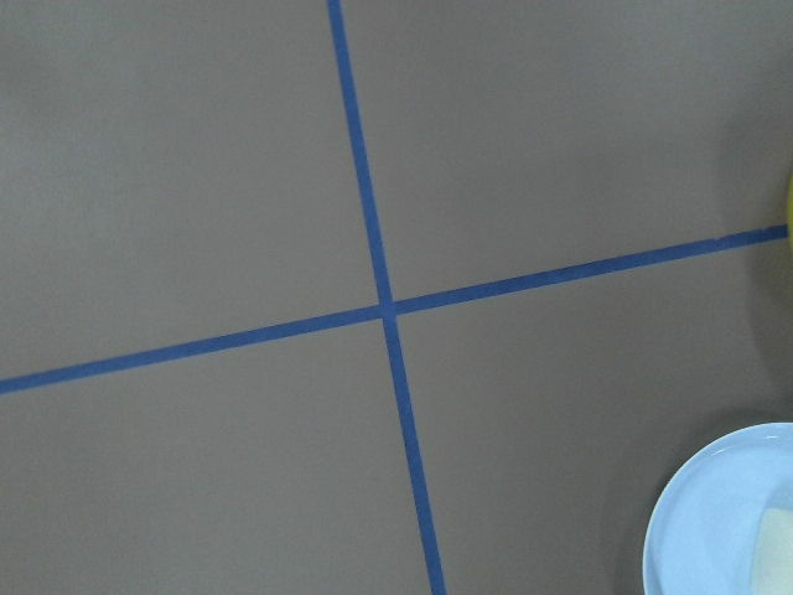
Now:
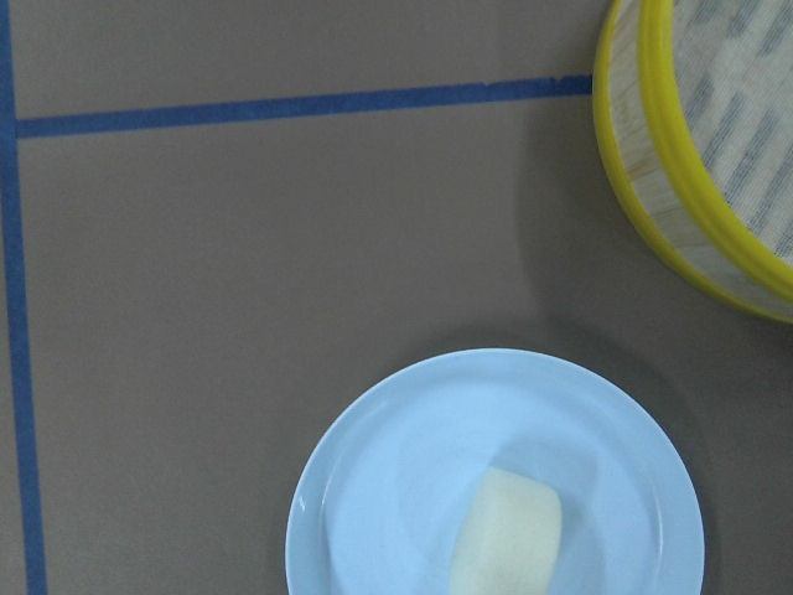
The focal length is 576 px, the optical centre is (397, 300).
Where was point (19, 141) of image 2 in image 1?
[397, 316]
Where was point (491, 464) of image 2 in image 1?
[767, 506]
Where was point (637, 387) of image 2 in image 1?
out of view
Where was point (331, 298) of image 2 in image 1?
[632, 399]
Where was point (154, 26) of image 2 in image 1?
[480, 227]
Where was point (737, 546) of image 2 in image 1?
out of view
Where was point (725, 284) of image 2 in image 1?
out of view
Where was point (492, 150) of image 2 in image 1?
[728, 284]
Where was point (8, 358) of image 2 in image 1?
[406, 470]
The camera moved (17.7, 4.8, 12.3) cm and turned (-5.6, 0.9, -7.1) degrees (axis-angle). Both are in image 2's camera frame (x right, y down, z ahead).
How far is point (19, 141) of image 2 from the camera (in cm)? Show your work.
In image 1: (397, 316)
Lens distortion: small
Corrected for the turn = (397, 316) rotated by (5.6, -0.9, 7.1) degrees = (389, 259)
Shift in x = 389 − 19 = 370 px
Pixels from centre = 389 − 397 = -8 px
Depth = (focal length × move right − pixels from centre × move ahead) ÷ shift = (576 × 17.7 − (-8) × 12.3) ÷ 370 = (10195.2 − (-98.4)) ÷ 370 = 10293.6 ÷ 370 = 27.8 cm
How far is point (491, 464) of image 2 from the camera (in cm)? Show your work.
In image 1: (767, 506)
Lens distortion: small
Corrected for the turn = (767, 506) rotated by (5.6, -0.9, 7.1) degrees = (719, 484)
Shift in x = 719 − 491 = 228 px
Pixels from centre = 719 − 397 = 322 px
Depth = (focal length × move right − pixels from centre × move ahead) ÷ shift = (576 × 17.7 − 322 × 12.3) ÷ 228 = (10195.2 − 3960.6) ÷ 228 = 6234.6 ÷ 228 = 27.3 cm
